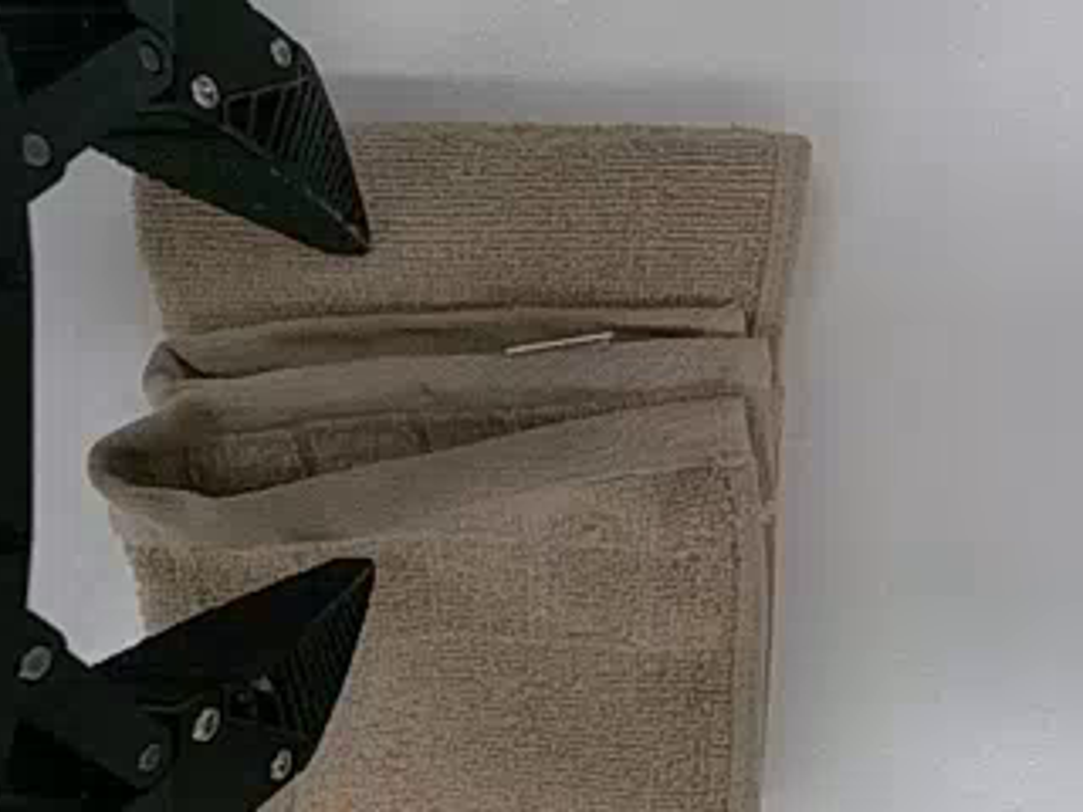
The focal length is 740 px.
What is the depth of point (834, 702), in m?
0.237
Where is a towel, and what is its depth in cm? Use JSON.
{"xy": [580, 661], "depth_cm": 21.3}
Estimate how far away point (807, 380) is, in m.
0.215
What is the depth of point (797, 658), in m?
0.235
